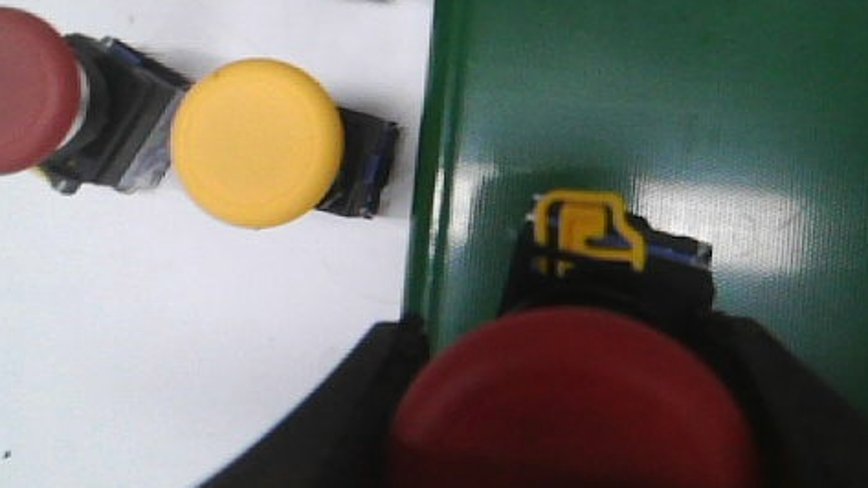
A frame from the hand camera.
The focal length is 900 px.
The yellow button seen at (257, 123) has a width of 0.038 metres.
The z-distance from the camera to the yellow button seen at (257, 123) is 0.203 metres.
